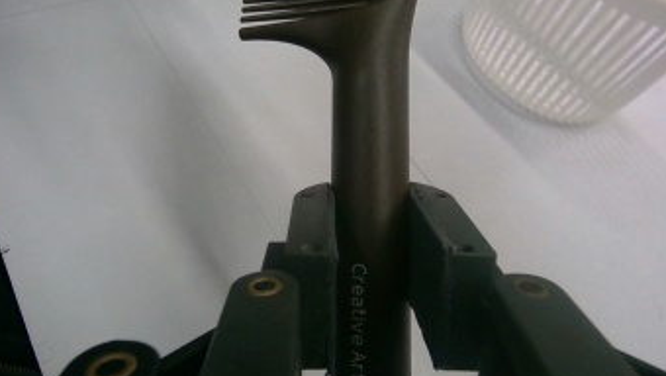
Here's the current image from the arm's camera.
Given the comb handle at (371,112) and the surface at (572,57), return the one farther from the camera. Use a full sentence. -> Ranking the comb handle at (371,112) and the surface at (572,57) by depth, the farther comes out as the surface at (572,57).
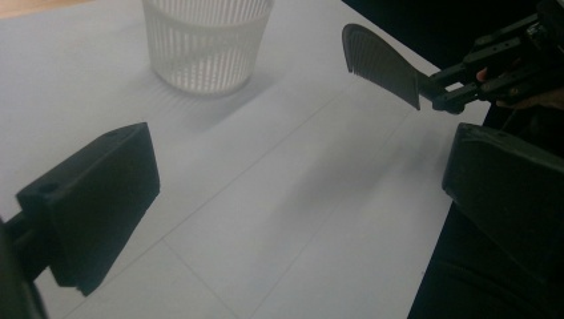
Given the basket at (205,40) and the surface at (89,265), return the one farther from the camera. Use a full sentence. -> Ranking the basket at (205,40) and the surface at (89,265) by depth, the farther comes out as the basket at (205,40).
